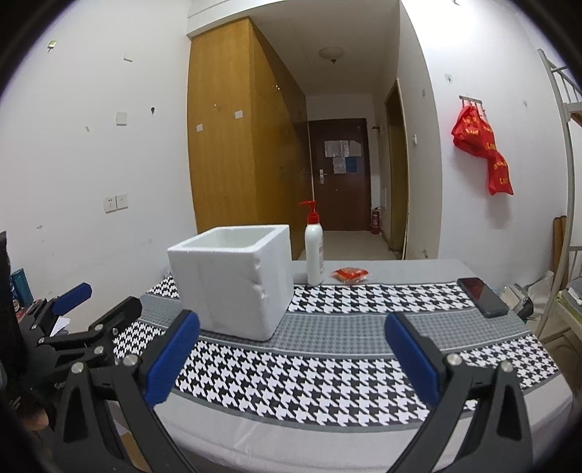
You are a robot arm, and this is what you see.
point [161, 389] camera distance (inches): 2.5
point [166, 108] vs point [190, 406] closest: point [190, 406]
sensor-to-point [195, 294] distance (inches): 13.8
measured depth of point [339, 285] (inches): 20.4
